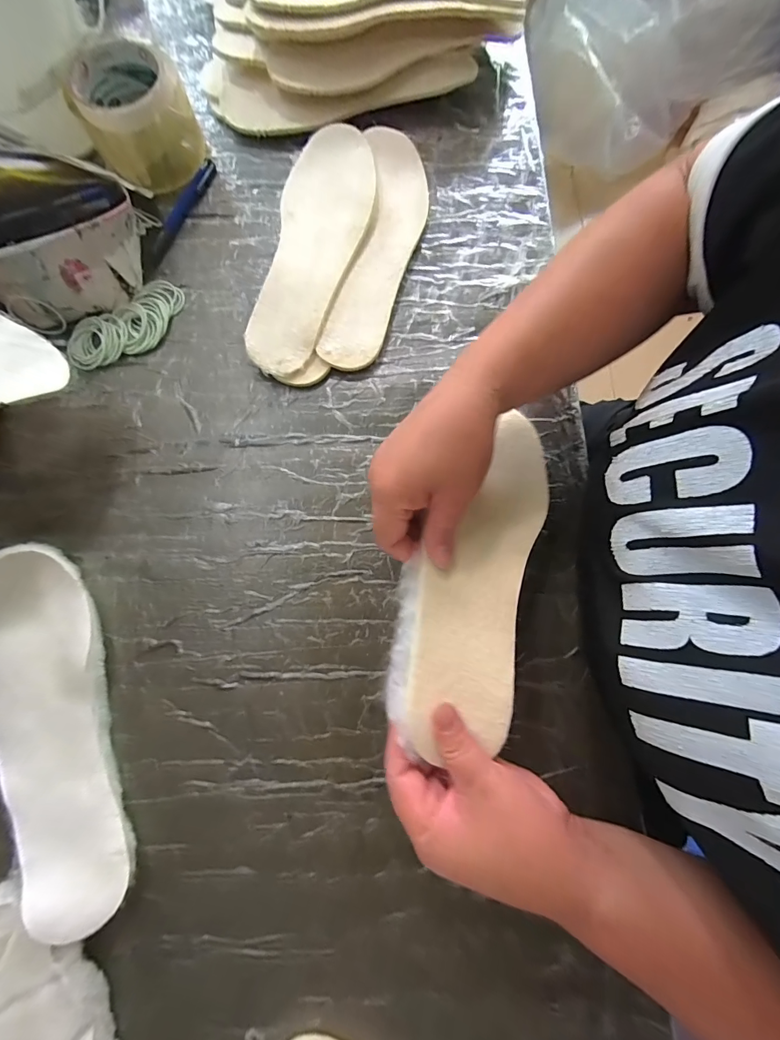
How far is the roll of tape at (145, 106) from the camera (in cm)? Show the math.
Edge pixels: (95, 42), (181, 189)
Real size: about 16.5 cm
Size in pixels = sqrt((181 - 95)^2 + (189 - 42)^2) = 170 px
Focal length: about 410 px
Distance from the camera = focal length * real size / size in pixels = 410 * 16.5 / 170 = 39.8 cm
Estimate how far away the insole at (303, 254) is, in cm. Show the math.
Edge pixels: (350, 125), (276, 380)
Real size: about 26.0 cm
Size in pixels = sqrt((350 - 276)^2 + (380 - 125)^2) = 266 px
Distance from the camera = focal length * real size / size in pixels = 410 * 26.0 / 266 = 40.1 cm
